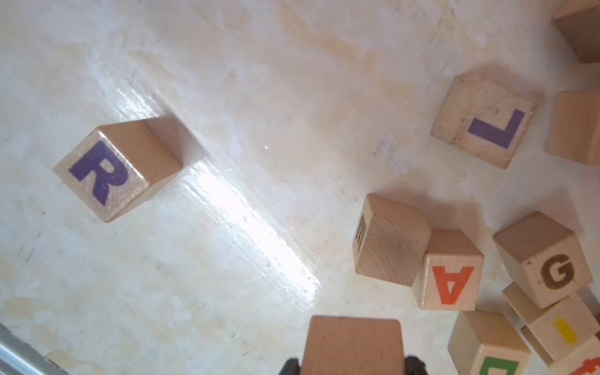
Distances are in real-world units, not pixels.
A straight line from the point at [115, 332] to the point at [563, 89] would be 280 mm long.
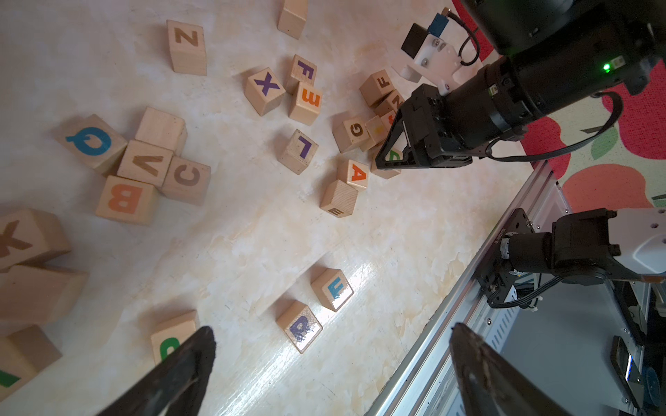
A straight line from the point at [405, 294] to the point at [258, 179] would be 236 mm long.
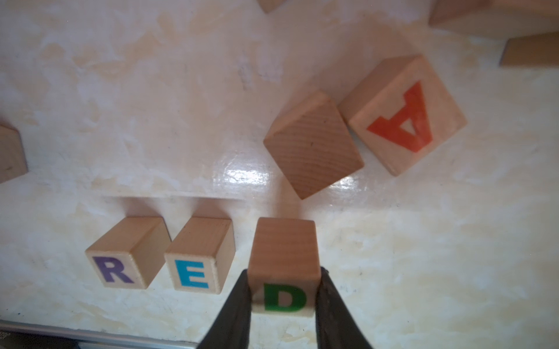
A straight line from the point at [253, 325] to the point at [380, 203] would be 150 mm long.
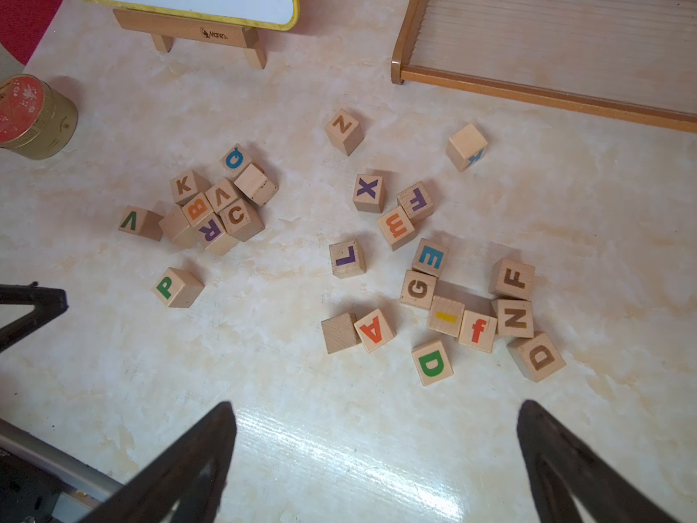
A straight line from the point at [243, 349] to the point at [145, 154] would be 287 mm long.
